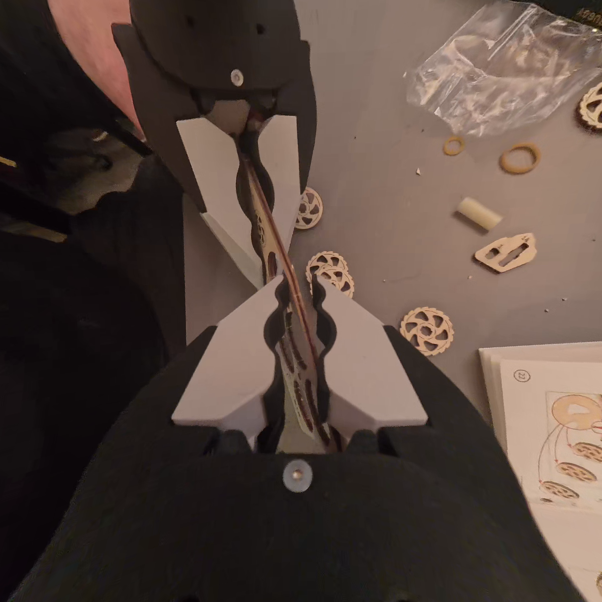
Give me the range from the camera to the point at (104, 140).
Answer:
Close to 1370mm.
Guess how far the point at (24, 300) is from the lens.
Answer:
About 179mm from the camera.
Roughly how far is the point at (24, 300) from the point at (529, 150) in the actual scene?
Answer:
It comes to 356mm.
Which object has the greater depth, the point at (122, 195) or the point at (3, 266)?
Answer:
The farther one is the point at (122, 195).
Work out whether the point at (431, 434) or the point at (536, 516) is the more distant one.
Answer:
The point at (536, 516).
